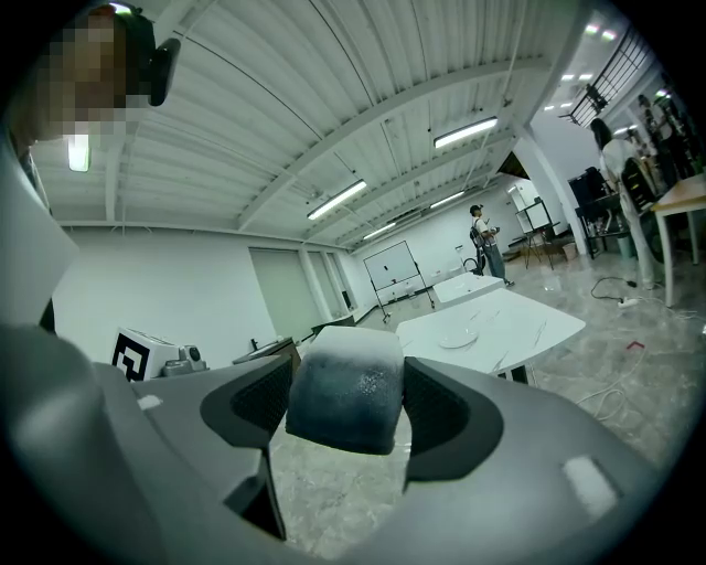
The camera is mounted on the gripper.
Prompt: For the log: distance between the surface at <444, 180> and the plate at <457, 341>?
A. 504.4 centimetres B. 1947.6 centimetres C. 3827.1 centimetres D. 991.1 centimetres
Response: A. 504.4 centimetres

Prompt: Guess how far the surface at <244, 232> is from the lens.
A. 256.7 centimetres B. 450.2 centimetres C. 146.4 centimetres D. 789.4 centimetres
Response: A. 256.7 centimetres

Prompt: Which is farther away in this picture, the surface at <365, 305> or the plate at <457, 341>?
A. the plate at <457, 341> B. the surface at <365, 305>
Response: B. the surface at <365, 305>

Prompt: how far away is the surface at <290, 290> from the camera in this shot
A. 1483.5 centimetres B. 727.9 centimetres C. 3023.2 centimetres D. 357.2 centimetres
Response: D. 357.2 centimetres

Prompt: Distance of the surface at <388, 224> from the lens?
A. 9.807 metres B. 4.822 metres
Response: B. 4.822 metres

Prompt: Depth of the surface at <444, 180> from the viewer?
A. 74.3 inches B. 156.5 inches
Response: B. 156.5 inches

